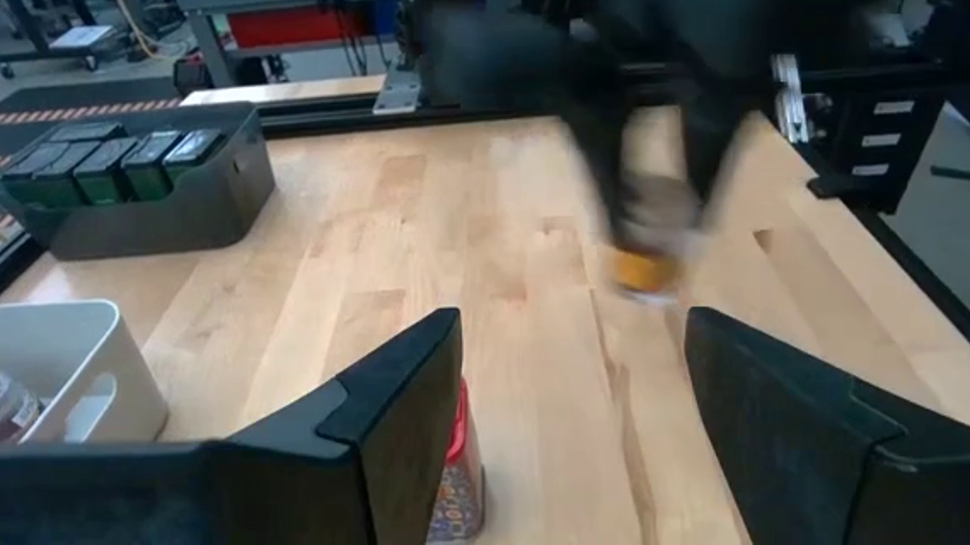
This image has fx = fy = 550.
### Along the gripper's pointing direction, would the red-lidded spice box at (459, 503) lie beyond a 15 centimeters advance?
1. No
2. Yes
1

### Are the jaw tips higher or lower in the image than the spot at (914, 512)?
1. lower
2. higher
2

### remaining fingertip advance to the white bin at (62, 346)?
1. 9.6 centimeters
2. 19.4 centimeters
2

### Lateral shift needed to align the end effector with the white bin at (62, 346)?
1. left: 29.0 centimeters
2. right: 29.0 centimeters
1

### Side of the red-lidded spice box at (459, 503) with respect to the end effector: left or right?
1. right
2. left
2

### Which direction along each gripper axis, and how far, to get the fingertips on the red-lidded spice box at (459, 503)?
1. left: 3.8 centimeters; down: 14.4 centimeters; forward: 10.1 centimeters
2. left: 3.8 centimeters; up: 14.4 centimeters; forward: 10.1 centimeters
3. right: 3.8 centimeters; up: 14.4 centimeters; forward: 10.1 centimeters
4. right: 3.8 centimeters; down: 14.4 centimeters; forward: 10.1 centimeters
1

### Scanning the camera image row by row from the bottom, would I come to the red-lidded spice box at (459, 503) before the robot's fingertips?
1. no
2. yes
2

